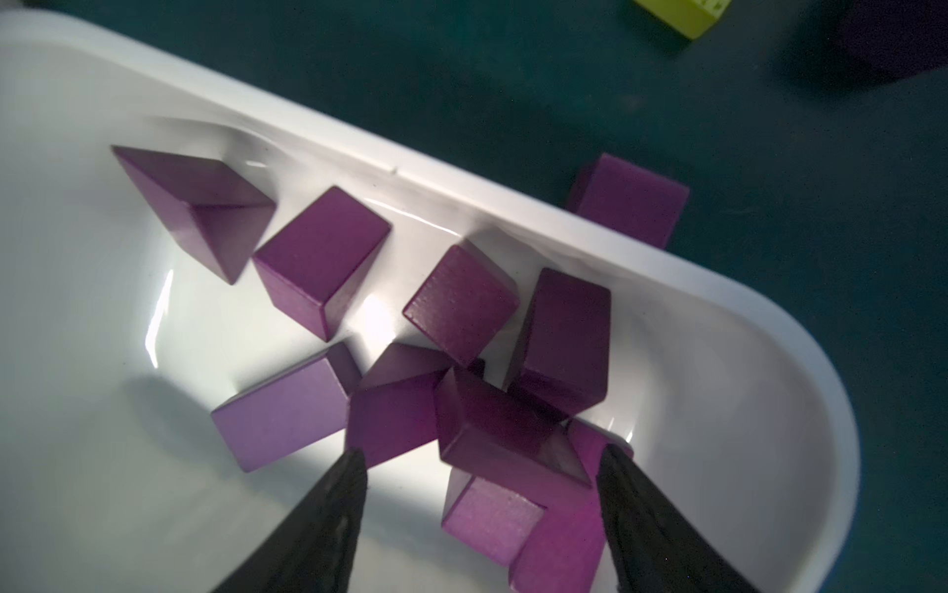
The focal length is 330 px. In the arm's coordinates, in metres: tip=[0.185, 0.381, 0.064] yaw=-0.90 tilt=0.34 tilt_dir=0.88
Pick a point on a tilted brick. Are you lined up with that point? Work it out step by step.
Tilted brick: pixel (513, 432)
Spot straight below the gripper: (476, 462)
Offset right in the picture ≈ 0.011 m
Offset up in the picture ≈ 0.004 m
Picture right, in the arm's axes = (cos(yaw), sin(yaw)) = (cos(-0.90), sin(-0.90)) = (0.622, -0.783)
Picture up, in the arm's axes = (-sin(yaw), cos(yaw)) = (0.783, 0.622)
Move = offset right * picture right + offset up * picture up = 0.011 * (0.622, -0.783) + 0.004 * (0.783, 0.622) = (0.010, -0.006) m
New position = tip + move = (0.185, 0.381) + (0.010, -0.006) = (0.195, 0.375) m
Distance to move = sqrt(0.010^2 + (-0.006)^2) = 0.012 m
Lined up (within 0.02 m)? 0.012 < 0.02, so yes
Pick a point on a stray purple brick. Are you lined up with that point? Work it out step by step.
Stray purple brick: pixel (630, 200)
Spot straight below the gripper: (476, 462)
Offset right in the picture ≈ 0.046 m
Offset up in the picture ≈ 0.073 m
Picture right, in the arm's axes = (cos(yaw), sin(yaw)) = (cos(-0.90), sin(-0.90)) = (0.622, -0.783)
Picture up, in the arm's axes = (-sin(yaw), cos(yaw)) = (0.783, 0.622)
Move = offset right * picture right + offset up * picture up = 0.046 * (0.622, -0.783) + 0.073 * (0.783, 0.622) = (0.086, 0.009) m
New position = tip + move = (0.185, 0.381) + (0.086, 0.009) = (0.271, 0.390) m
Distance to move = sqrt(0.086^2 + 0.009^2) = 0.086 m
Lined up (within 0.02 m)? 0.086 >= 0.02, so no
